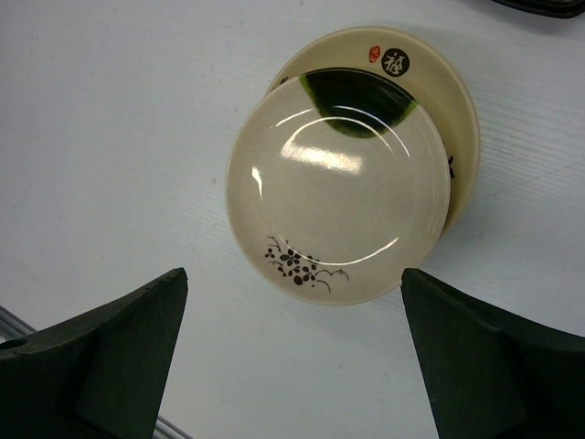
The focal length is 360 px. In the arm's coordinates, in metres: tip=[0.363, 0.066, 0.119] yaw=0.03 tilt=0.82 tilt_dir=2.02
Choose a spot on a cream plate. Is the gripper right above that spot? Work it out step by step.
Cream plate: pixel (338, 197)
Where the gripper would land: (355, 240)
Gap right in the picture ≈ -0.012 m
Gap up in the picture ≈ 0.028 m
Picture right, in the arm's axes = (cos(yaw), sin(yaw)) = (cos(0.03), sin(0.03)) = (1.000, 0.030)
Picture up, in the arm's axes = (-sin(yaw), cos(yaw)) = (-0.030, 1.000)
Move = gap right * picture right + gap up * picture up = -0.012 * (1.000, 0.030) + 0.028 * (-0.030, 1.000) = (-0.013, 0.028) m
Target = tip + move = (0.363, 0.066) + (-0.013, 0.028) = (0.350, 0.094) m
Length of the move = sqrt((-0.013)^2 + 0.028^2) = 0.031 m
Lined up (within 0.02 m)? 0.031 >= 0.02, so no
